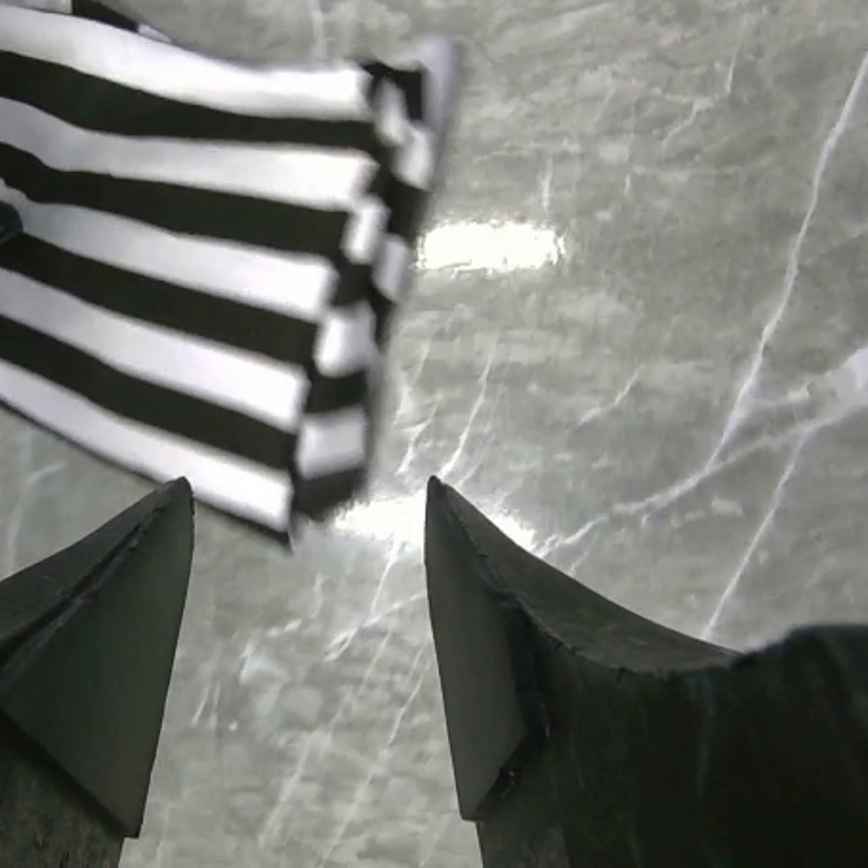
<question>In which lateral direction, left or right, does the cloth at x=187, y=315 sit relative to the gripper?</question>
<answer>Left.</answer>
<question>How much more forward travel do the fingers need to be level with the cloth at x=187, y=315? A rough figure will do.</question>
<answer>14 cm.</answer>
